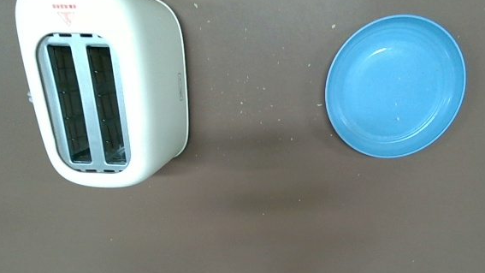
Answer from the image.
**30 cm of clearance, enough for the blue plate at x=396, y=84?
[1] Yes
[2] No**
[1] Yes

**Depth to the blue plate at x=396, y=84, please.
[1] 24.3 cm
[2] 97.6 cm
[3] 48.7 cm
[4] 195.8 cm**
[3] 48.7 cm

